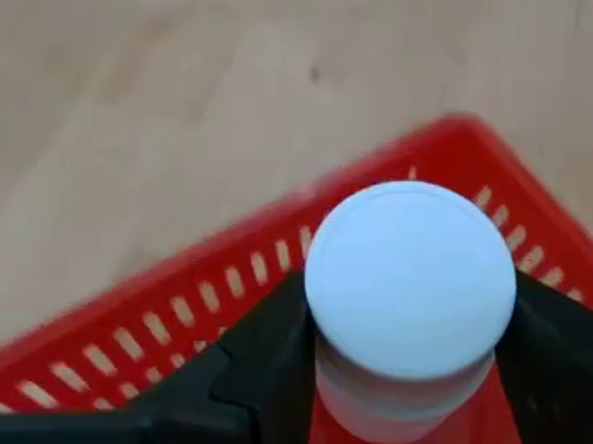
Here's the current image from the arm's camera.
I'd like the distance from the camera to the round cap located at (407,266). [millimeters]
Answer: 90
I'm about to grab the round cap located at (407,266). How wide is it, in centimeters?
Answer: 3.4
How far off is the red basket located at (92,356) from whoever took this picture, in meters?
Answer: 0.124
